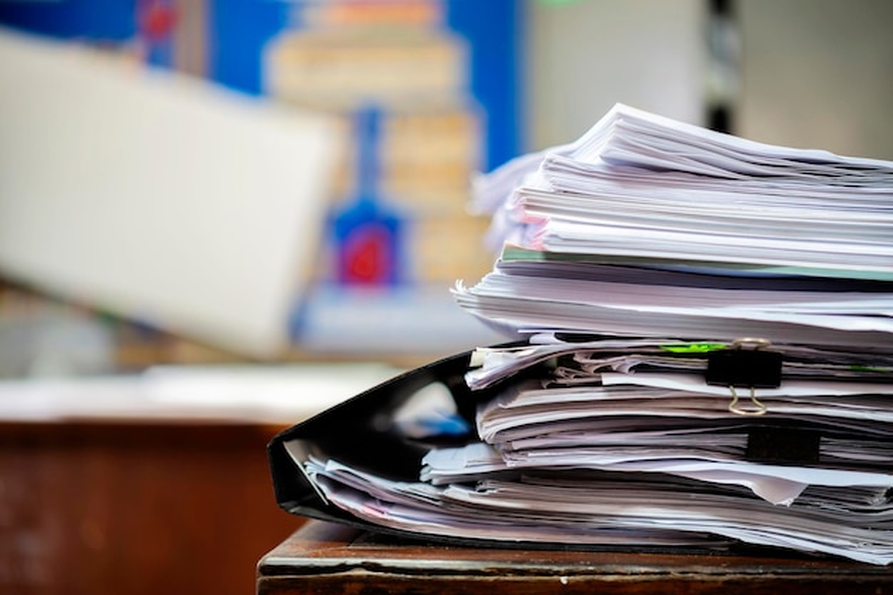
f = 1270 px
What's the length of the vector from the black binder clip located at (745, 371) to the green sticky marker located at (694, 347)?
About 0.025 m, straight-line.
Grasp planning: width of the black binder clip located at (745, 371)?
Around 0.032 m across.
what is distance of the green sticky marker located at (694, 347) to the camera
It's 0.561 m away.
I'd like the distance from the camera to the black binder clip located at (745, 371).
I'd estimate 0.558 m.
